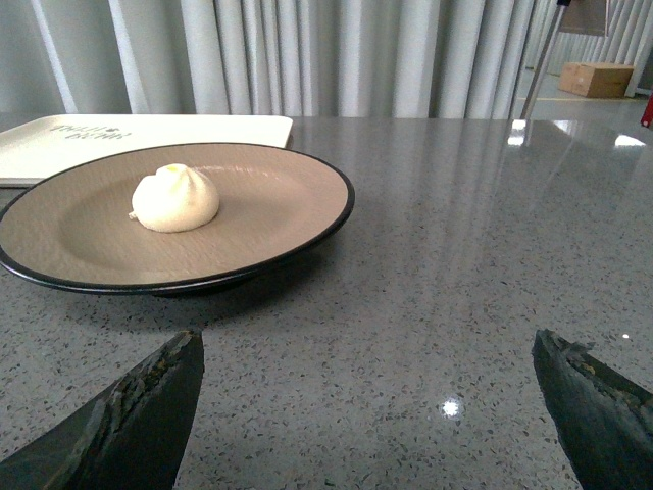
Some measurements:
I need the approach-axis distance from the fingertips to the plate near x=68, y=235. I need it in inches. No need to be exact. Return JSON.

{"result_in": 6}

Is the plate near x=68, y=235 on the gripper's right or left side? Return JSON.

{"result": "left"}

